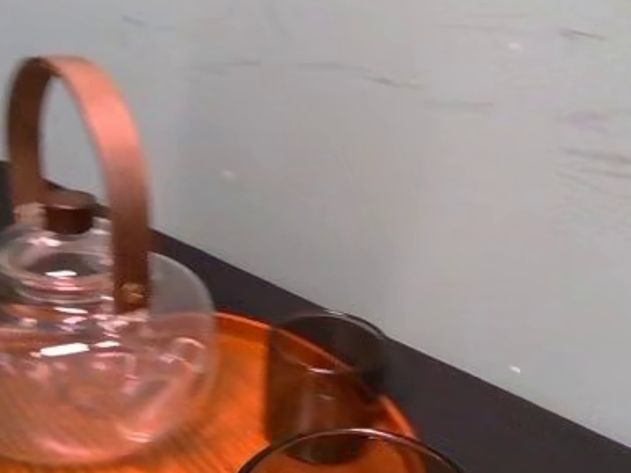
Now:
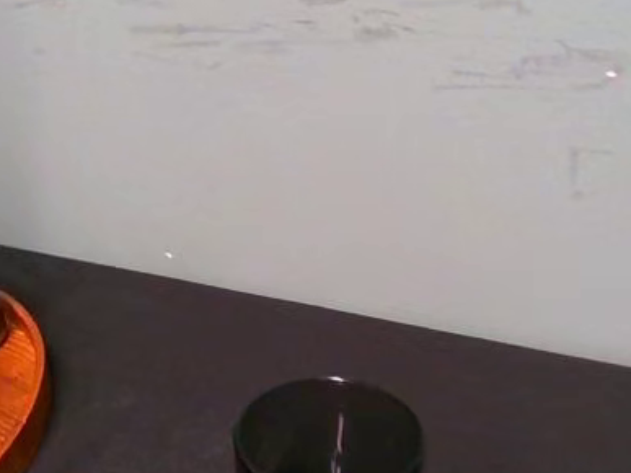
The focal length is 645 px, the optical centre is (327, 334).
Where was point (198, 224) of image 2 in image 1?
[565, 350]
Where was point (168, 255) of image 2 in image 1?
[514, 368]
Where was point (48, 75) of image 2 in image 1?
[447, 173]
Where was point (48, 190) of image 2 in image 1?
[406, 275]
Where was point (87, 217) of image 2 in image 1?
[438, 311]
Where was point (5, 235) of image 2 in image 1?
[344, 304]
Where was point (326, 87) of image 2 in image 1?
out of view
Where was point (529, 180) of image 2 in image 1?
out of view
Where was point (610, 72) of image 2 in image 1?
out of view
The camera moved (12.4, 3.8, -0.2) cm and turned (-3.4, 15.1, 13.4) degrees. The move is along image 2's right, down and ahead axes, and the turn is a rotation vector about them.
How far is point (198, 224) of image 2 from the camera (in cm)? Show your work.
Match in image 1: (565, 350)
Lens distortion: small
Corrected for the turn = (565, 350) rotated by (3.4, -15.1, -13.4) degrees = (380, 279)
Shift in x = 380 - 198 = 182 px
Pixels from centre = 380 - 327 = 53 px
Depth = (focal length × move right - pixels from centre × move ahead) / shift = (645 × 12.4 - 53 × (-0.2)) / 182 = (7998 - (-10.6)) / 182 = 8008.6 / 182 = 44.0 cm
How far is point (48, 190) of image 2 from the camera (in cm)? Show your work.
Match in image 1: (406, 275)
Lens distortion: small
Corrected for the turn = (406, 275) rotated by (3.4, -15.1, -13.4) degrees = (216, 239)
Shift in x = 216 - 48 = 168 px
Pixels from centre = 216 - 327 = -111 px
Depth = (focal length × move right - pixels from centre × move ahead) / shift = (645 × 12.4 - (-111) × (-0.2)) / 168 = (7998 - 22.2) / 168 = 7975.8 / 168 = 47.5 cm
